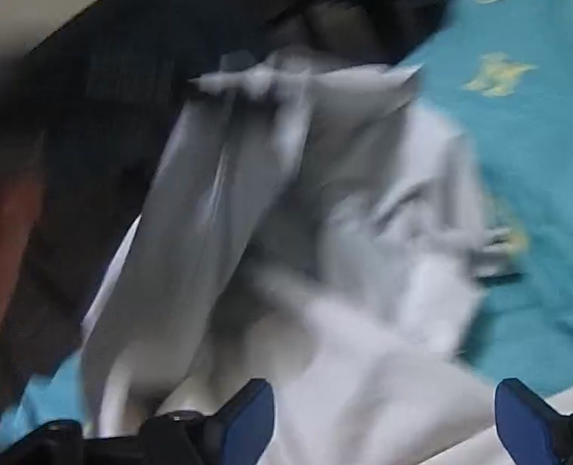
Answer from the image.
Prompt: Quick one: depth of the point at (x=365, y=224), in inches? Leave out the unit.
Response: 11.3

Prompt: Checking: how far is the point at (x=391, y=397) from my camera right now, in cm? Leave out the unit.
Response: 20.8

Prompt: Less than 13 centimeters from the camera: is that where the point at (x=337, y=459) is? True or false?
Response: false

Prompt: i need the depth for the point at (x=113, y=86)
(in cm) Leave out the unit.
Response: 18.7

